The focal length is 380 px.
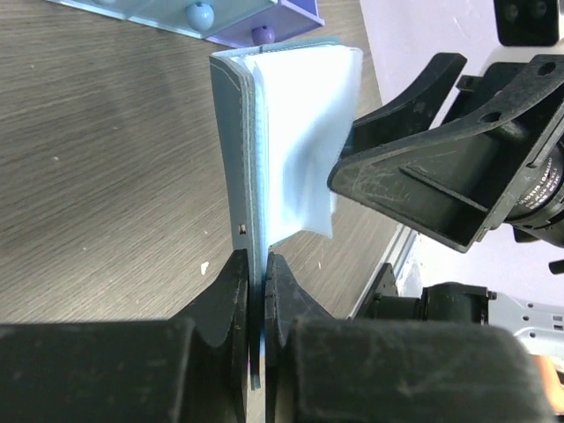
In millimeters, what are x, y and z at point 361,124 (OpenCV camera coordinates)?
(48, -52, 233)

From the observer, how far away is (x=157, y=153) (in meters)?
0.26

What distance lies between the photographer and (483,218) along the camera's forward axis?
7.51 inches

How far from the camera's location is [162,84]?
270 mm

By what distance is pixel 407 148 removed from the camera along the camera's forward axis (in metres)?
0.18

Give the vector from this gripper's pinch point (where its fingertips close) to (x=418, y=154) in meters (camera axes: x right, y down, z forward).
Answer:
(0.076, -0.046, 0.035)

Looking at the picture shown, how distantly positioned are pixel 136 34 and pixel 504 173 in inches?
9.45

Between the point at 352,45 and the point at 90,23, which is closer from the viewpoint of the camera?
the point at 90,23

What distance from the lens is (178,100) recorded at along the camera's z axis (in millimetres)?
281

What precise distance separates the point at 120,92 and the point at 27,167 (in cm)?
7.9

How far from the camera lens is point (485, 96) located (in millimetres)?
220

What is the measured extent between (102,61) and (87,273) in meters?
0.13

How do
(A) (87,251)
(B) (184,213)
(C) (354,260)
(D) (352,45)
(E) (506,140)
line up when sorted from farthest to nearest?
(D) (352,45) > (C) (354,260) > (B) (184,213) > (A) (87,251) > (E) (506,140)

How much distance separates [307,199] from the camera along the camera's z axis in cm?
20.3

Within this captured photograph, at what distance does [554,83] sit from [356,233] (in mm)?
377

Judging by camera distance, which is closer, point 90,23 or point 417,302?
point 90,23

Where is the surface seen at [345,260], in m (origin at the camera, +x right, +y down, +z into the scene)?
(0.083, 0.064, 0.504)

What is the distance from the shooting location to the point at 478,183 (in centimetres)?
19.5

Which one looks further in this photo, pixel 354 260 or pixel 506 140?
pixel 354 260

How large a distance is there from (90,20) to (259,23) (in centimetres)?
12.7

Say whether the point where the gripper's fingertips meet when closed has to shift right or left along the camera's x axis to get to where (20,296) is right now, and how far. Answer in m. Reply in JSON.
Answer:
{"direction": "left", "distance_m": 0.120}

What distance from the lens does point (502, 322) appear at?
17.45 inches

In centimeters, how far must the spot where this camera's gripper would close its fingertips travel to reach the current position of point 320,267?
30.5

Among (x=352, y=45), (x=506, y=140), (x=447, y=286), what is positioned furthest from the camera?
(x=352, y=45)

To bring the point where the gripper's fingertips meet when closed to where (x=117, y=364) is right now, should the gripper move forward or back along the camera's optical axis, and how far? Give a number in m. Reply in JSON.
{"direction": "back", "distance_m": 0.118}

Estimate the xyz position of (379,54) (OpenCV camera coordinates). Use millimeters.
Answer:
(167, -272, 665)

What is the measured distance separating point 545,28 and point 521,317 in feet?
1.11
